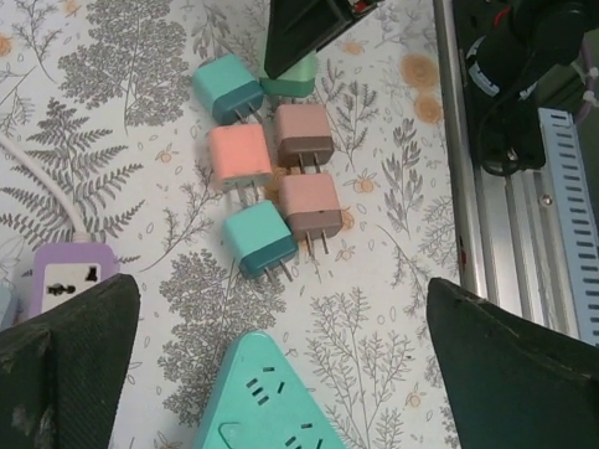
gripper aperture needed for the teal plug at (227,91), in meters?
Approx. 0.045 meters
